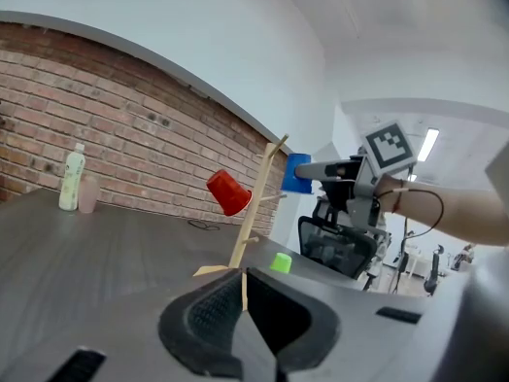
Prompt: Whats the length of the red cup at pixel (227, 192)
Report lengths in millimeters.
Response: Roughly 83 mm

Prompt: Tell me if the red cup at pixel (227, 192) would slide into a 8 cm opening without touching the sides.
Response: Yes

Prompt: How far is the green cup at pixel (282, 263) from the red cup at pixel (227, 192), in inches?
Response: Roughly 10.9 in

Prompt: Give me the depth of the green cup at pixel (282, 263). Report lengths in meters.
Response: Roughly 0.389 m

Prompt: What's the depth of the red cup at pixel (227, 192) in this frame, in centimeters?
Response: Roughly 26.7 cm

